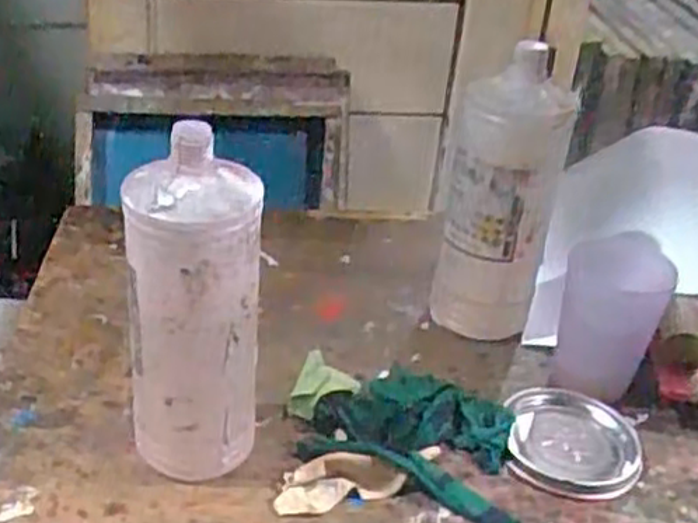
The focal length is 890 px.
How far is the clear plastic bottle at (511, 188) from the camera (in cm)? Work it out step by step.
Opposite edges: (534, 40), (462, 336)
Real size ~ 23.9 cm
Apparent size = sqrt((534 - 462)**2 + (336 - 40)**2) = 305 px
Depth = focal length * real size / apparent size = 890 * 23.9 / 305 = 69.7 cm
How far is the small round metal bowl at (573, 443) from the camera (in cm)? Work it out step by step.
Opposite edges: (507, 446), (642, 446)
Real size ~ 9.6 cm
Apparent size = 642 - 507 = 135 px
Depth = focal length * real size / apparent size = 890 * 9.6 / 135 = 63.3 cm
